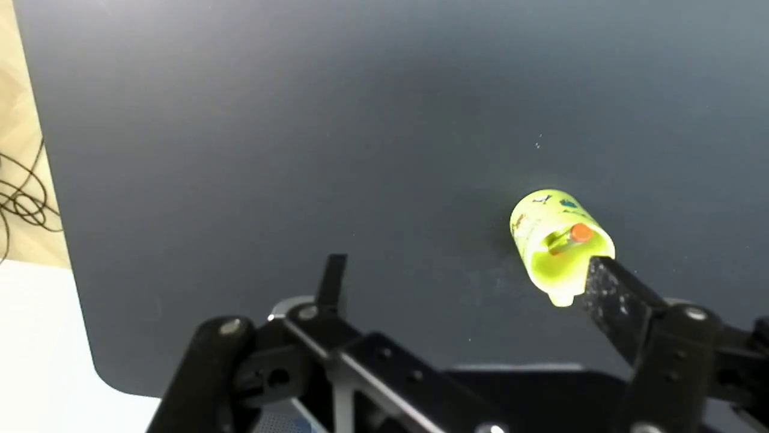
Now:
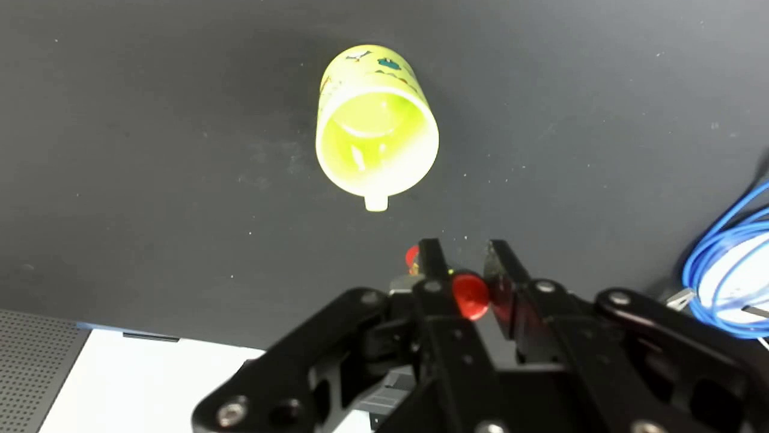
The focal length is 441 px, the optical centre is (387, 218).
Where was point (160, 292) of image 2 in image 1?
hidden
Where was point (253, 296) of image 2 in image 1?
hidden
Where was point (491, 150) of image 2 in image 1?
[652, 242]
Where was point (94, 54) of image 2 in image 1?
[374, 231]
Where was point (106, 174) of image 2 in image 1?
[375, 303]
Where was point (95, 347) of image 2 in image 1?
out of view
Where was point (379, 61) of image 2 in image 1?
[561, 203]
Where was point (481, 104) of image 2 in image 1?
[637, 211]
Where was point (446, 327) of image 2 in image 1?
on the gripper
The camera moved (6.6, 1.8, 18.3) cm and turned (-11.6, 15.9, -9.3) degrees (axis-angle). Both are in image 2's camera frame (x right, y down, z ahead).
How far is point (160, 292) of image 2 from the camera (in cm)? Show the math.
Match in image 1: hidden, so can't triangulate
Depth by eye: about 50.0 cm
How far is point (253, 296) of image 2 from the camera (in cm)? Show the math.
Match in image 1: hidden, so can't triangulate
Depth by eye: about 51.9 cm
